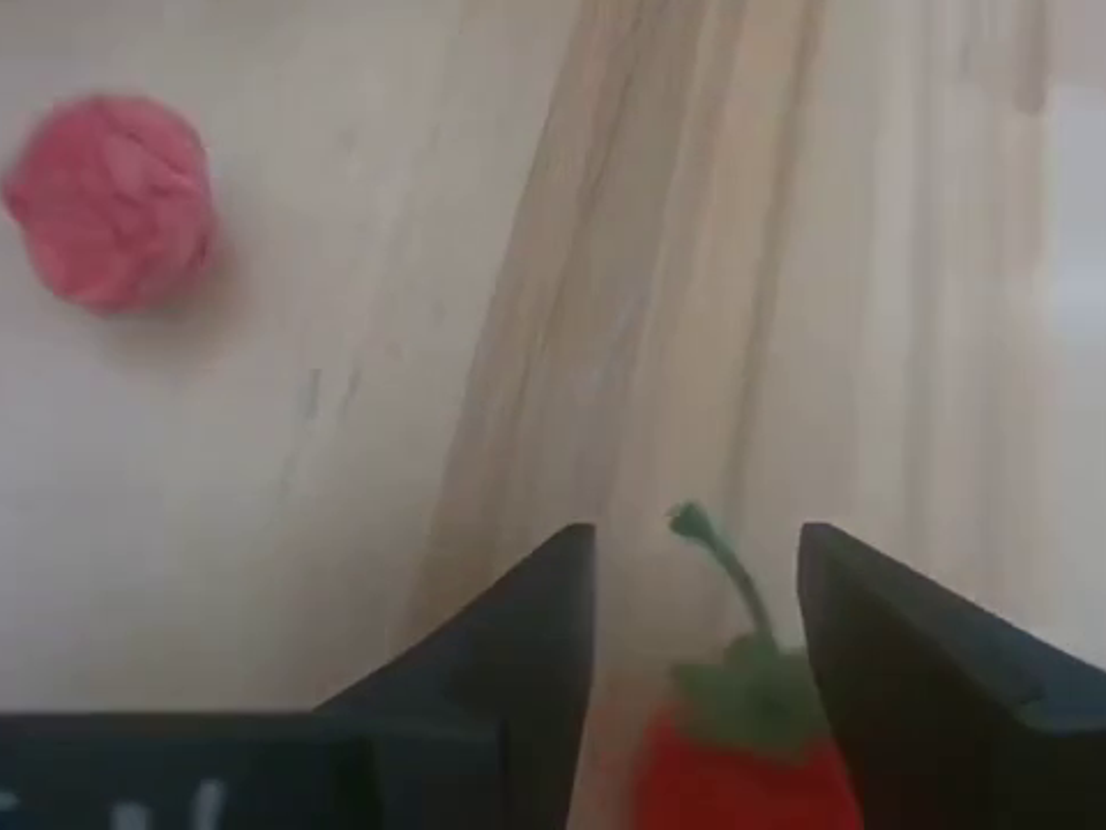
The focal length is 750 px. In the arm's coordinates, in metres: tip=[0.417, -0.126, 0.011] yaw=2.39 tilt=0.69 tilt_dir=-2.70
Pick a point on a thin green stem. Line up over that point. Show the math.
Thin green stem: pixel (740, 577)
Going straight down, the gripper lands at: (655, 563)
Gap right in the picture ≈ 0.016 m
Gap up in the picture ≈ -0.003 m
Picture right, in the arm's axes = (cos(yaw), sin(yaw)) = (cos(2.39), sin(2.39)) = (-0.731, 0.683)
Picture up, in the arm's axes = (-sin(yaw), cos(yaw)) = (-0.683, -0.731)
Move = gap right × picture right + gap up × picture up = 0.016 × (-0.731, 0.683) + (-0.003) × (-0.683, -0.731) = (-0.010, 0.013) m
New position = tip + move = (0.417, -0.126) + (-0.010, 0.013) = (0.407, -0.113) m
Distance to move = √((-0.010)² + 0.013²) = 0.016 m
Lined up before moving (within 0.02 m)? 0.016 < 0.02, so yes
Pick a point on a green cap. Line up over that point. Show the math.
Green cap: pixel (747, 715)
Going straight down, the gripper lands at: (655, 563)
Gap right in the picture ≈ 0.013 m
Gap up in the picture ≈ -0.025 m
Picture right, in the arm's axes = (cos(yaw), sin(yaw)) = (cos(2.39), sin(2.39)) = (-0.731, 0.683)
Picture up, in the arm's axes = (-sin(yaw), cos(yaw)) = (-0.683, -0.731)
Move = gap right × picture right + gap up × picture up = 0.013 × (-0.731, 0.683) + (-0.025) × (-0.683, -0.731) = (0.008, 0.027) m
New position = tip + move = (0.417, -0.126) + (0.008, 0.027) = (0.425, -0.099) m
Distance to move = √(0.008² + 0.027²) = 0.028 m
Lined up before moving (within 0.02 m)? 0.028 ≥ 0.02, so no
